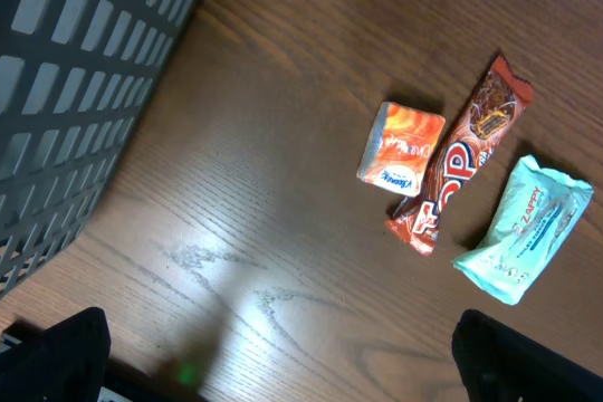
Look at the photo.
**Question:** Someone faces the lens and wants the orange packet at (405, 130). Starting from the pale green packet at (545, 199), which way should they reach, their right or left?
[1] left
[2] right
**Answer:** 2

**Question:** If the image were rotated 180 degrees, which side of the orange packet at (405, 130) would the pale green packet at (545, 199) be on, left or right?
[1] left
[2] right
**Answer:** 1

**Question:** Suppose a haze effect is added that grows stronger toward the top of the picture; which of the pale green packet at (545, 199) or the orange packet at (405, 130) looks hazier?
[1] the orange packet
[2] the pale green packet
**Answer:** 1

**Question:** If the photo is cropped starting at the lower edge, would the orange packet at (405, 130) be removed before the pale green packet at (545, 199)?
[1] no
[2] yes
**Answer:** 1

